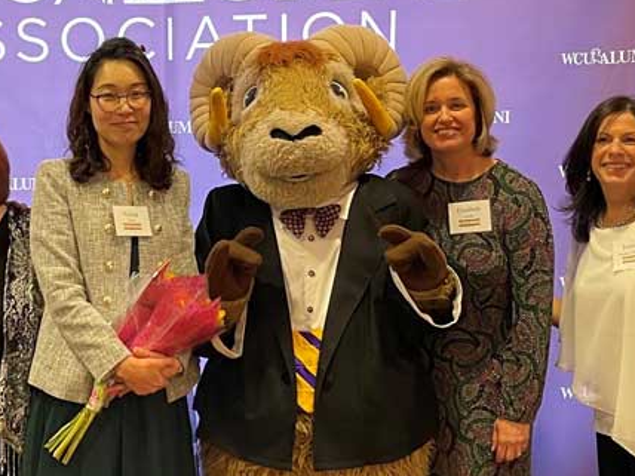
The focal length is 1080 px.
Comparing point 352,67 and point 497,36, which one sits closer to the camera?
point 352,67

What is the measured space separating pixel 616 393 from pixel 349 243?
2.12 ft

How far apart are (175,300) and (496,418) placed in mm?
785

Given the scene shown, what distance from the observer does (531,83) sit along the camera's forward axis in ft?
9.67

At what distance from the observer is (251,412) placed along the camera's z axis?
232 centimetres

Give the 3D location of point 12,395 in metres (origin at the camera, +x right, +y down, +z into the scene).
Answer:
(-0.66, 0.34, 2.27)

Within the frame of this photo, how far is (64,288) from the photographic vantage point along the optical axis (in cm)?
220

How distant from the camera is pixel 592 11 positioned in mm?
2945

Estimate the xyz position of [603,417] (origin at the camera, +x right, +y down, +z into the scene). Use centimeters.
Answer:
(61, 39, 247)

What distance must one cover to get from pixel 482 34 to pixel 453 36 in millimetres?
76

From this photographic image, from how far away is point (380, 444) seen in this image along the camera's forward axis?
2337mm

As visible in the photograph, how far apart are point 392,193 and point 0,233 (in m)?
0.86

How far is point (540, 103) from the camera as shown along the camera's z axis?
9.69 feet

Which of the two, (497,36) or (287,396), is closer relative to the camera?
(287,396)

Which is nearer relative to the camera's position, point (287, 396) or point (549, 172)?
point (287, 396)

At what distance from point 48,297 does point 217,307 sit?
1.21 ft

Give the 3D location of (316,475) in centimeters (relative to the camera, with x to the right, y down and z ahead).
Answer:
(0, 51, 232)

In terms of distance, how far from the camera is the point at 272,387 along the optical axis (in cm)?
230

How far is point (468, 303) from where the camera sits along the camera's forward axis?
8.01 ft

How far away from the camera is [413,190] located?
8.12 ft

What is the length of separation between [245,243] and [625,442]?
898mm
